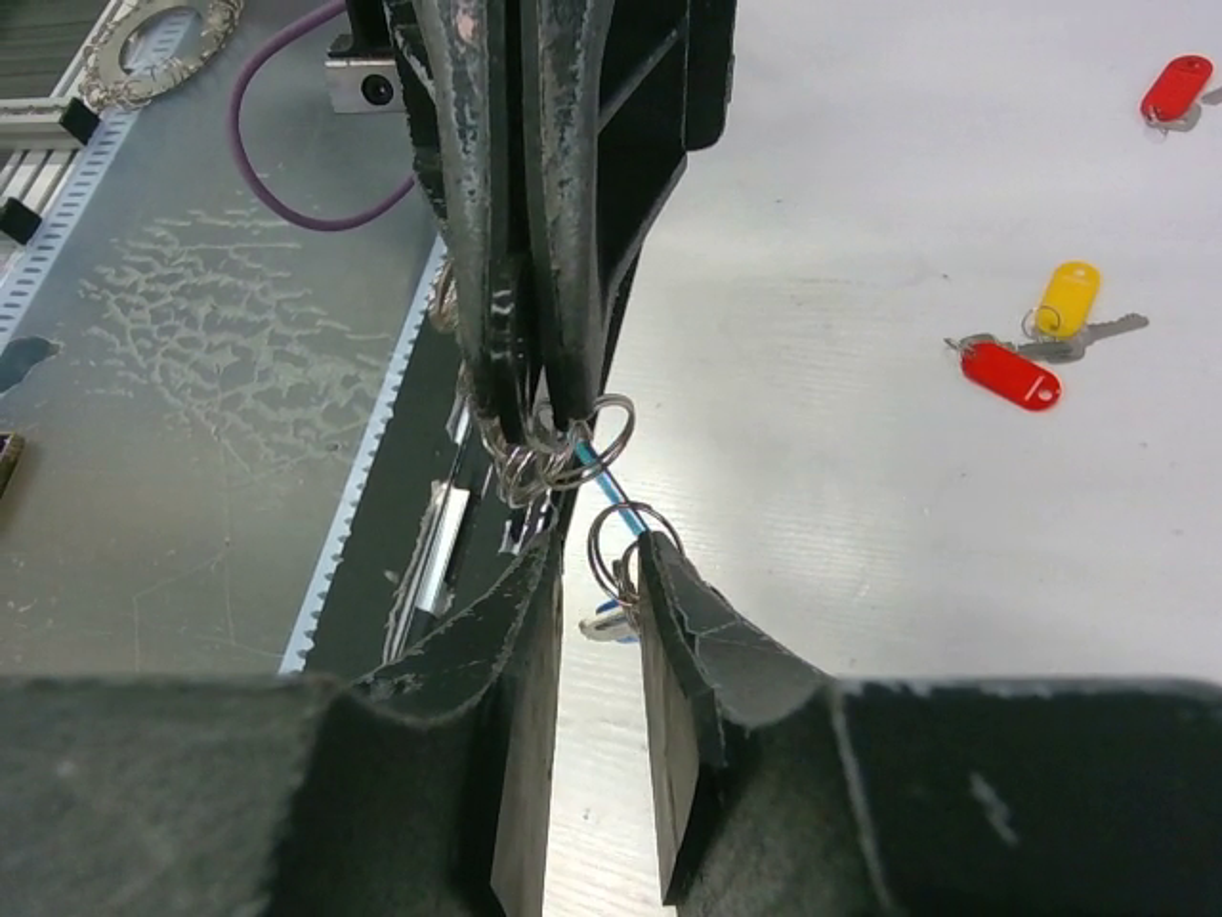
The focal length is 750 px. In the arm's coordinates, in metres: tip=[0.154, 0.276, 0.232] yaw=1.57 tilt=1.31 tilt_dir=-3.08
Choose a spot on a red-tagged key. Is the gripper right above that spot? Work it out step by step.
Red-tagged key: pixel (995, 367)
Spot straight below the gripper: (601, 545)
Gap right in the picture: about 0.153 m
Gap up in the picture: about 0.147 m
Picture right, in the arm's axes = (cos(yaw), sin(yaw)) = (cos(1.57), sin(1.57)) = (0.001, 1.000)
Picture up, in the arm's axes = (-sin(yaw), cos(yaw)) = (-1.000, 0.001)
Move = gap right * picture right + gap up * picture up = 0.153 * (0.001, 1.000) + 0.147 * (-1.000, 0.001) = (-0.147, 0.153) m
New position = tip + move = (0.154, 0.276) + (-0.147, 0.153) = (0.007, 0.429) m
Length of the move = sqrt((-0.147)^2 + 0.153^2) = 0.212 m
Lined up (within 0.02 m)? 0.212 >= 0.02, so no
